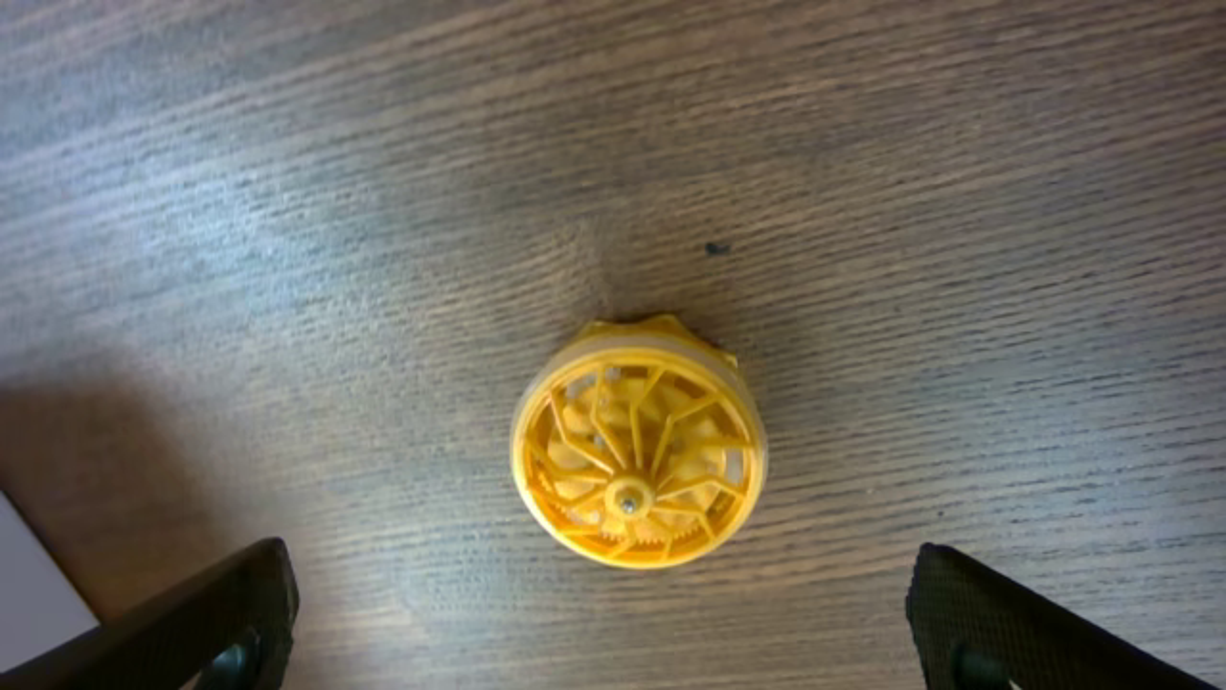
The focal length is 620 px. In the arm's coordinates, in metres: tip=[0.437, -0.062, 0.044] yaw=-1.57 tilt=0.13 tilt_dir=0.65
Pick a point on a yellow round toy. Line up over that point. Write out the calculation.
Yellow round toy: at (636, 432)
Spot straight below the gripper: (615, 500)
Gap right in the image ≈ 0.003 m
Gap up in the image ≈ 0.011 m
Image right, in the arm's axes = (cos(yaw), sin(yaw)) = (cos(-1.57), sin(-1.57)) = (0.001, -1.000)
Image up, in the arm's axes = (-sin(yaw), cos(yaw)) = (1.000, 0.001)
Move = gap right × image right + gap up × image up = 0.003 × (0.001, -1.000) + 0.011 × (1.000, 0.001) = (0.011, -0.003) m
Target = tip + move = (0.437, -0.062) + (0.011, -0.003) = (0.448, -0.065) m
Length of the move = √(0.011² + (-0.003)²) = 0.011 m
Lined up already (within 0.02 m)? 0.011 < 0.02, so yes
